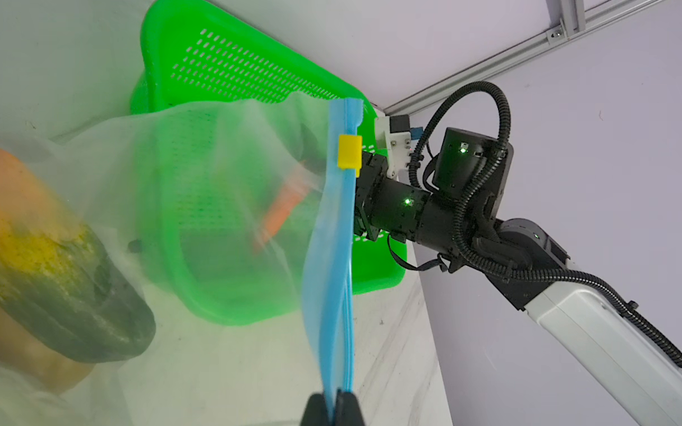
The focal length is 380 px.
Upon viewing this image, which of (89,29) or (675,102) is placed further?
(675,102)

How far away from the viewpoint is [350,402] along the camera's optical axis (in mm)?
89

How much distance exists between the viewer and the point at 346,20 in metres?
0.566

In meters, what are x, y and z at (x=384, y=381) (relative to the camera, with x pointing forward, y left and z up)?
(0.600, -0.067, -0.245)

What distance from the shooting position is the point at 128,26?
375 millimetres

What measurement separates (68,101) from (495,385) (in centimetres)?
83.2

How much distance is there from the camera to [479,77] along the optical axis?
79.0 cm

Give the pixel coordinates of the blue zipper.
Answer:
[339, 277]

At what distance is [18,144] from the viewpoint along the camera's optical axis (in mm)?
275

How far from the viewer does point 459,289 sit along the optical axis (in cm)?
82.8

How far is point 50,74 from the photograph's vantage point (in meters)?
0.306

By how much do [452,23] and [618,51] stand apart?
1.026 feet

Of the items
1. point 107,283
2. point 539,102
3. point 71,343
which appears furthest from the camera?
point 539,102

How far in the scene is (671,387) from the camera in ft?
1.060

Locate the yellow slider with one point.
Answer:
(348, 154)

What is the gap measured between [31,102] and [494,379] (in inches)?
33.25

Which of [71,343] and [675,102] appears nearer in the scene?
[71,343]

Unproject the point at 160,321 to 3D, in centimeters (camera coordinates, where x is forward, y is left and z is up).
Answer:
(32.9, 15.8, -8.8)

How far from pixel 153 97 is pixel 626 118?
2.485 ft
